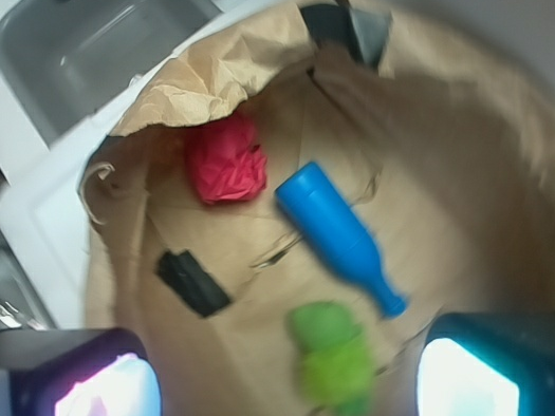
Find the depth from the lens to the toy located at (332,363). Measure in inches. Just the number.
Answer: 7.8
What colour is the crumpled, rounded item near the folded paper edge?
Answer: Pinkish red
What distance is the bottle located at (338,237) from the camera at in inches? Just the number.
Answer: 8.4
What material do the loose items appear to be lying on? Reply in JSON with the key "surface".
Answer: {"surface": "brown paper"}
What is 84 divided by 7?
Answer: 12
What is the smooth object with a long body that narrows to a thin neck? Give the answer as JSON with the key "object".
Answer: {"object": "bottle"}
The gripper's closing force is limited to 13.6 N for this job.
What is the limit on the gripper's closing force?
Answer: 13.6 N
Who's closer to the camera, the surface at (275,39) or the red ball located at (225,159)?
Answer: surface at (275,39)
